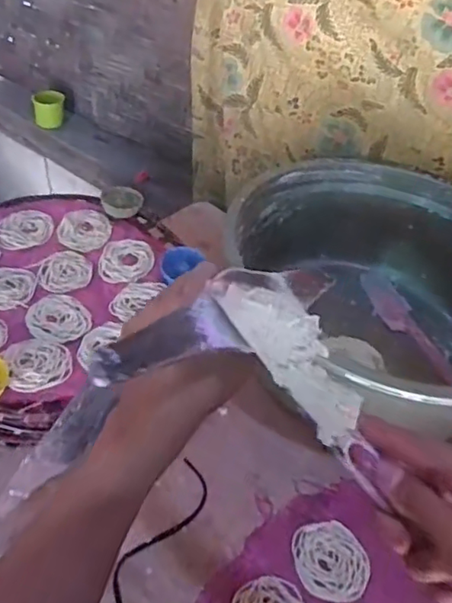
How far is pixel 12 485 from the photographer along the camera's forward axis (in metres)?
0.55

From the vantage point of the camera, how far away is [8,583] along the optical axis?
393 mm

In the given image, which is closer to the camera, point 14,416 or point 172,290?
point 172,290

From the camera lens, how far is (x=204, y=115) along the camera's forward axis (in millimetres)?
987

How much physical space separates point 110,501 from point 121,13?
1.07m

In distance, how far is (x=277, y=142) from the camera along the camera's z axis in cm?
96.3

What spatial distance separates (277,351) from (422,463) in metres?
0.10

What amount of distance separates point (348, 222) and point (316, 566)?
0.50 m

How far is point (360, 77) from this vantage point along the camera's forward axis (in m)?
0.81

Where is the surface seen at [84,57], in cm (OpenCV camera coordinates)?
(-34.1, -59.0, 129.6)

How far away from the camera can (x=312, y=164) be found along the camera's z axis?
88.2 cm

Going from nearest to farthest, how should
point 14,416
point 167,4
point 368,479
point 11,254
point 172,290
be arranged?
point 368,479, point 172,290, point 14,416, point 11,254, point 167,4

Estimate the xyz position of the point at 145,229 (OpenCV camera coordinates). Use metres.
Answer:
(-0.121, -0.111, 0.843)

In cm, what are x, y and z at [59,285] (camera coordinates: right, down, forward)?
(-21.6, -2.4, 72.6)

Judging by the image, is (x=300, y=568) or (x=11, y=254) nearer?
(x=300, y=568)

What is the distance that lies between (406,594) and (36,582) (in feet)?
1.28

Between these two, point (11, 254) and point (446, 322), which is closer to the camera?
point (11, 254)

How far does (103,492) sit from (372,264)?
25.99 inches

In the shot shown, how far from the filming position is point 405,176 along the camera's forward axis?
2.874ft

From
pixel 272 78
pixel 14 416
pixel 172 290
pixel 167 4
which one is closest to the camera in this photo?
pixel 172 290

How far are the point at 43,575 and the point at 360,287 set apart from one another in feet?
2.11

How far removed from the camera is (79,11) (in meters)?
1.20

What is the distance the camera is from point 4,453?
2.114 feet
